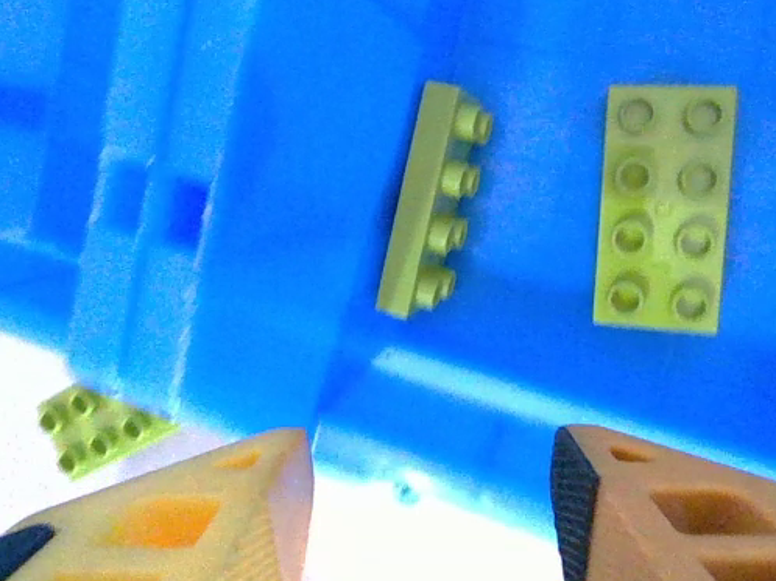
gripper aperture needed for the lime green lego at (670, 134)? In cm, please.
around 3.1 cm

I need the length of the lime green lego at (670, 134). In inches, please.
around 2.4 in

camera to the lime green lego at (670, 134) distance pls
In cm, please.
around 15.7 cm

